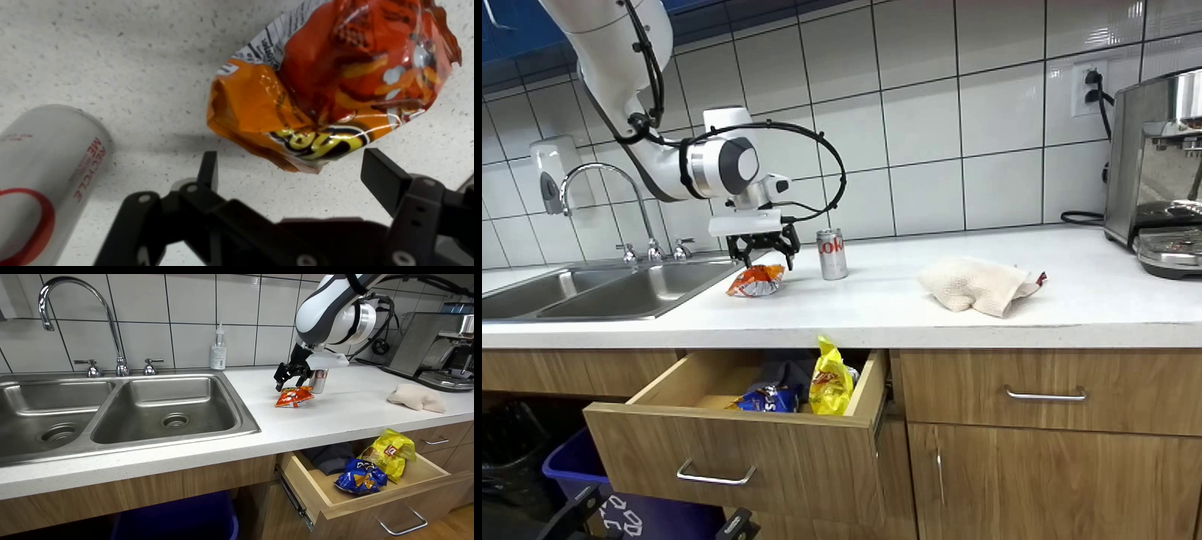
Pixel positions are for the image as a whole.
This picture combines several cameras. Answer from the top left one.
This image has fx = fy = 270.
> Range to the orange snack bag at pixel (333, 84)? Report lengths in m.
Somewhere near 0.104 metres.
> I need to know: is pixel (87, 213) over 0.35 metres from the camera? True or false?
False.
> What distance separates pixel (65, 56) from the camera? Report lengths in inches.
About 5.8 inches from the camera.
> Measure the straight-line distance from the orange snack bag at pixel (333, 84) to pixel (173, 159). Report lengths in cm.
The distance is about 12.9 centimetres.
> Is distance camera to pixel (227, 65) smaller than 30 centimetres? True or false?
True.
